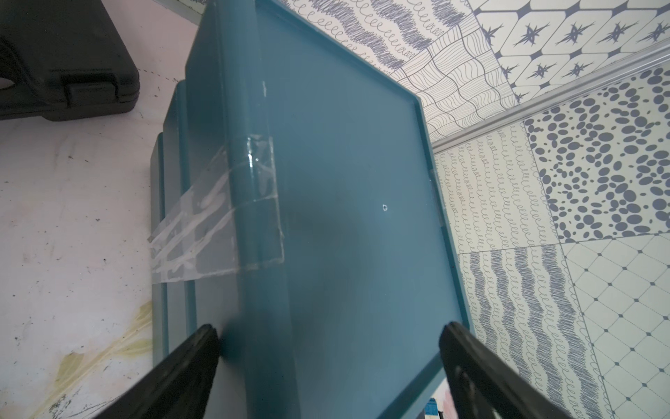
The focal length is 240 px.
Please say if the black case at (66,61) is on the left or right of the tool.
left

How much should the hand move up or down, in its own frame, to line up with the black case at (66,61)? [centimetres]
10 cm up

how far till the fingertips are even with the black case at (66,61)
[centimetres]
around 15 cm

